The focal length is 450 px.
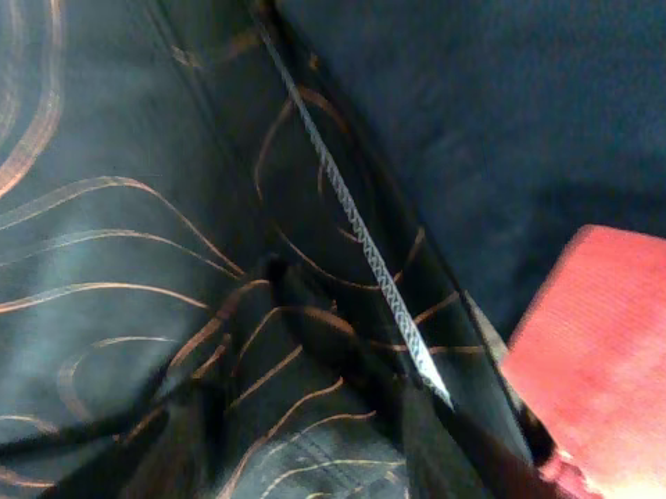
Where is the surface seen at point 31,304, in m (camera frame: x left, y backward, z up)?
(0.076, -0.107, -0.014)

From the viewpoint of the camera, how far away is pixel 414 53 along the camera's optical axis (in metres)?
0.088

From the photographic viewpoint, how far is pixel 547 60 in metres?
0.083

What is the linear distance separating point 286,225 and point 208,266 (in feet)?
0.070

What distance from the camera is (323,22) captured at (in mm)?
88

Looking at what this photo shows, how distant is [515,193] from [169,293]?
3.12 inches

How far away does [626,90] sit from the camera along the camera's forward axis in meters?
0.080

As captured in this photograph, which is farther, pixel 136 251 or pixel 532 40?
pixel 136 251

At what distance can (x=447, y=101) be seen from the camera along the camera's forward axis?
8.9cm

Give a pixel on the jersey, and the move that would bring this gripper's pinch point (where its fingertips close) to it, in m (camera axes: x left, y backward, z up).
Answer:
(526, 125), offset (-0.043, 0.008, 0.058)

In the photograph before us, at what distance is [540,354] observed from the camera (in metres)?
0.085

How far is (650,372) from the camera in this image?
76mm

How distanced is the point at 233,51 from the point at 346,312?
0.199ft

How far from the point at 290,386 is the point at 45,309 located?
0.065m

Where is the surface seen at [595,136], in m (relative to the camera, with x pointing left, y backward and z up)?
(-0.046, -0.083, 0.020)

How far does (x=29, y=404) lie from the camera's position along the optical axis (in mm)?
115
